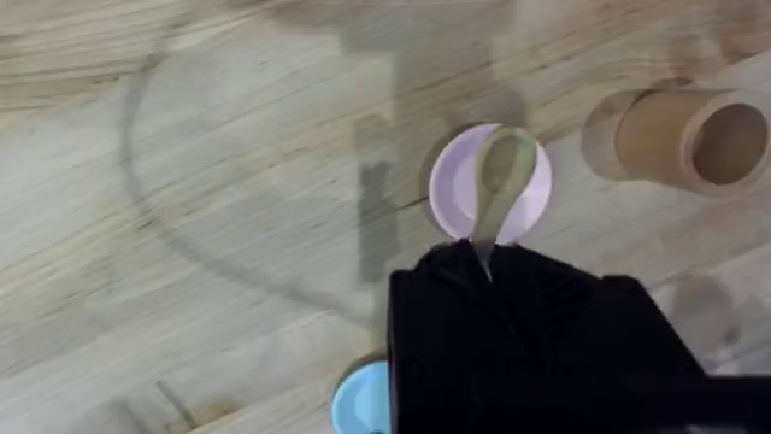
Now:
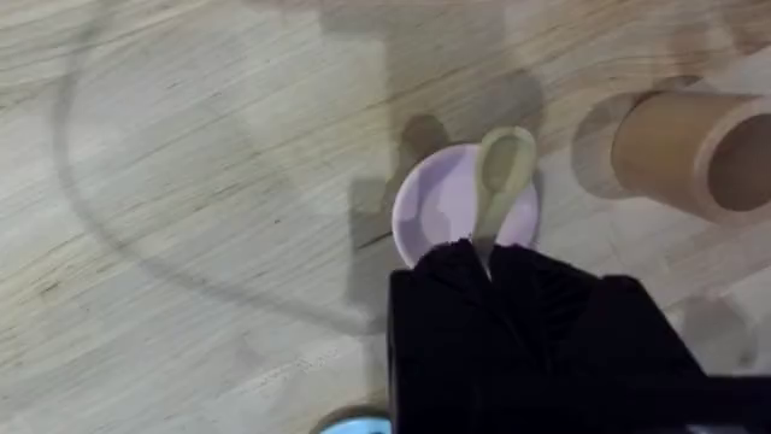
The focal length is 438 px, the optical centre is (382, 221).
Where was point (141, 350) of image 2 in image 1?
[210, 286]
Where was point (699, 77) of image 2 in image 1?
[690, 80]
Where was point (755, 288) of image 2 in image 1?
[740, 270]
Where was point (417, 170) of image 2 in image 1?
[452, 143]
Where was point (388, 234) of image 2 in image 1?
[426, 198]
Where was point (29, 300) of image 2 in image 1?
[125, 236]
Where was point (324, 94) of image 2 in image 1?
[380, 77]
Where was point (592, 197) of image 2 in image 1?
[597, 177]
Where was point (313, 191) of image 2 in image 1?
[365, 157]
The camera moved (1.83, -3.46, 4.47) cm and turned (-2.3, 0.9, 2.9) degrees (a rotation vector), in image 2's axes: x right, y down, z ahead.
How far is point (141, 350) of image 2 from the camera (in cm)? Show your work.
Match in image 1: (210, 286)
Lens distortion: small
With the camera's turn undone = (210, 286) rotated by (2.3, -0.9, -2.9) degrees = (206, 277)
Parallax in y = 277 - 350 = -73 px
Pixels from centre = 277 - 221 = 56 px
Depth = (focal length * move down - pixels from centre * move ahead) / parallax = (438 * (-3.46) - 56 * 4.47) / (-73) = (-1515.48 - 250.32) / (-73) = -1765.8 / (-73) = 24.2 cm
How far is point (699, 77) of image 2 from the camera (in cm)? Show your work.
Match in image 1: (690, 80)
Lens distortion: small
With the camera's turn undone = (690, 80) rotated by (2.3, -0.9, -2.9) degrees = (676, 47)
Parallax in y = 47 - 77 = -30 px
Pixels from centre = 47 - 221 = -174 px
Depth = (focal length * move down - pixels from centre * move ahead) / parallax = (438 * (-3.46) - (-174) * 4.47) / (-30) = (-1515.48 - (-777.78)) / (-30) = -737.7 / (-30) = 24.6 cm
